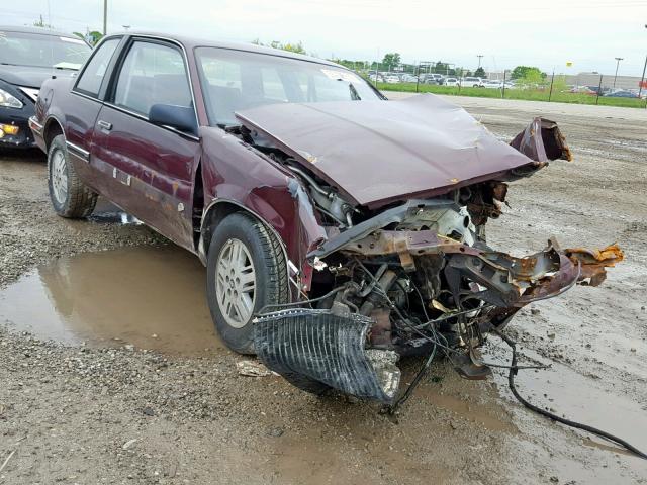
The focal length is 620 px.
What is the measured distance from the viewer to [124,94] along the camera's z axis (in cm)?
492

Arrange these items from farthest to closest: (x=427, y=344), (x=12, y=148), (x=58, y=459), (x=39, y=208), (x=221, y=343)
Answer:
1. (x=12, y=148)
2. (x=39, y=208)
3. (x=221, y=343)
4. (x=427, y=344)
5. (x=58, y=459)

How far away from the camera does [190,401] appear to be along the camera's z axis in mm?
3135

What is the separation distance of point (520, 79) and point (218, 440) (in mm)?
50421

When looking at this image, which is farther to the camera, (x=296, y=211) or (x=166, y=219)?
(x=166, y=219)

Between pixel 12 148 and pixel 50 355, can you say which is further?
pixel 12 148

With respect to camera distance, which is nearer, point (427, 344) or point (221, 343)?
point (427, 344)

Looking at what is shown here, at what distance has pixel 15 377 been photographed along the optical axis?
10.6 ft

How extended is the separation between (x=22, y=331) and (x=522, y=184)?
7.49 metres

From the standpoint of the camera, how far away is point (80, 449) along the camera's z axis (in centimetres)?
269

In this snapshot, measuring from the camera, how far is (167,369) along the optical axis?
3453 mm

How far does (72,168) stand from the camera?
18.5ft

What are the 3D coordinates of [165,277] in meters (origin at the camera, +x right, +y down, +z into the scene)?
(-1.24, 0.27, 4.86)

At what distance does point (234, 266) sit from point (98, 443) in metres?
1.22

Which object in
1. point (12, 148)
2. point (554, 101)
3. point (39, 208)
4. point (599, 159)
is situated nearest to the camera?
point (39, 208)

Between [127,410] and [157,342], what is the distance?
0.82 m

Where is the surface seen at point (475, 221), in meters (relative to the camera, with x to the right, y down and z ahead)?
(0.93, -0.13, 3.80)

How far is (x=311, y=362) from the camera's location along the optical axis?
2.71m

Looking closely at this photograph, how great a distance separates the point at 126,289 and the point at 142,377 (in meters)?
1.38

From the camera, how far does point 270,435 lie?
2912 millimetres

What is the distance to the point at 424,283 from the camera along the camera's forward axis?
10.1 feet

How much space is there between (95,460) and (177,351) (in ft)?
3.63

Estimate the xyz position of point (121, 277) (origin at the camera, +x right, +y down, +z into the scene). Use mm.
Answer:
(-1558, 270, 4797)
